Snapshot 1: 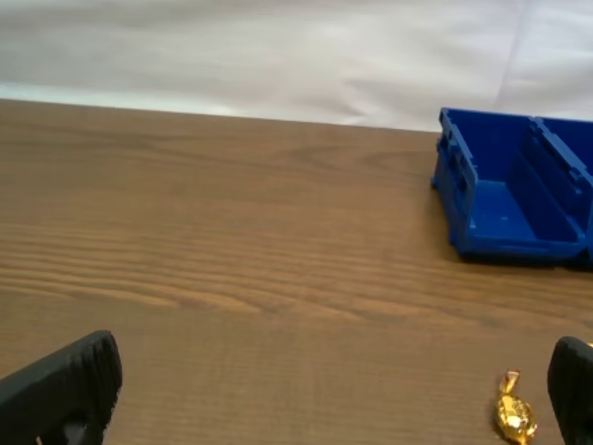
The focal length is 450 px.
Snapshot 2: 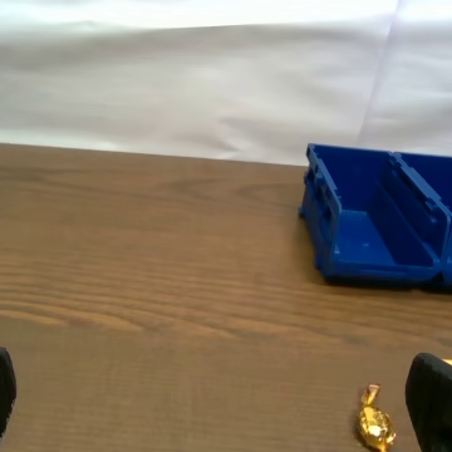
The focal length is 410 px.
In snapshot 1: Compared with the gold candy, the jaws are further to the left in the image.
